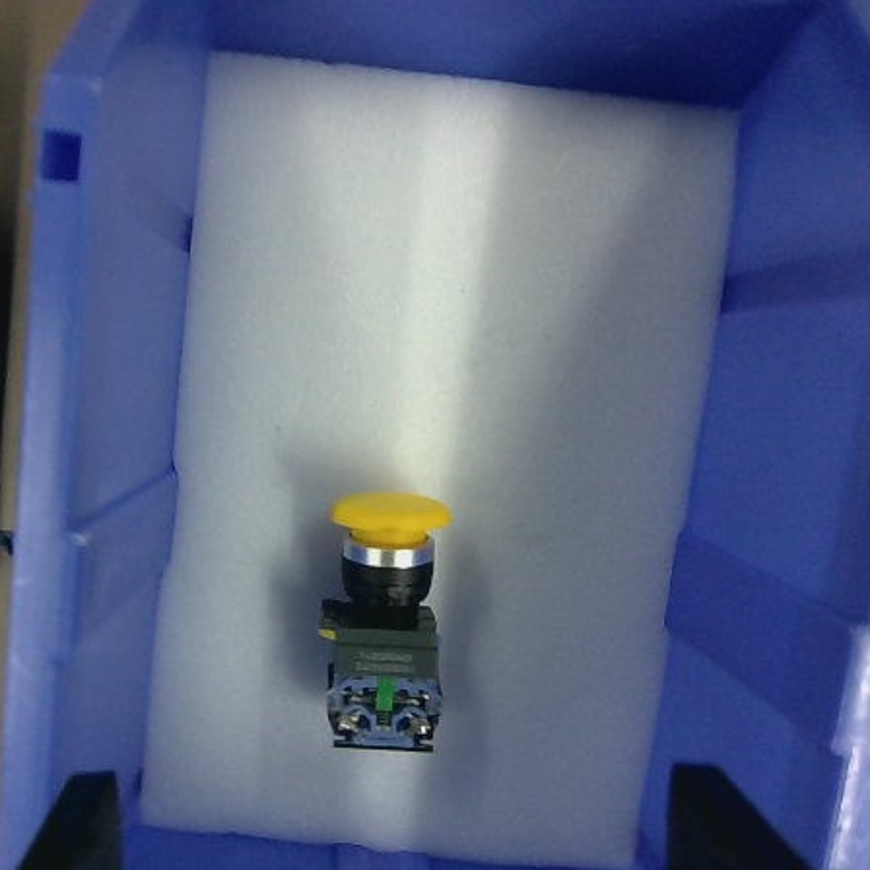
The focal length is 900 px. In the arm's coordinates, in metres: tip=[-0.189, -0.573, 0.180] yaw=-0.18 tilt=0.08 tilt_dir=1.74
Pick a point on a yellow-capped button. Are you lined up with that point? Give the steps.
Yellow-capped button: pixel (381, 519)
Spot straight below the gripper: (373, 638)
Error right in the picture: about 0.003 m
Error up in the picture: about 0.038 m
Picture right, in the arm's axes = (cos(yaw), sin(yaw)) = (cos(-0.18), sin(-0.18)) = (0.984, -0.179)
Picture up, in the arm's axes = (-sin(yaw), cos(yaw)) = (0.179, 0.984)
Move = error right * picture right + error up * picture up = 0.003 * (0.984, -0.179) + 0.038 * (0.179, 0.984) = (0.010, 0.037) m
Target = tip + move = (-0.189, -0.573) + (0.010, 0.037) = (-0.179, -0.536) m
Length of the move = sqrt(0.010^2 + 0.037^2) = 0.038 m
Lined up (within 0.02 m)? 0.038 >= 0.02, so no
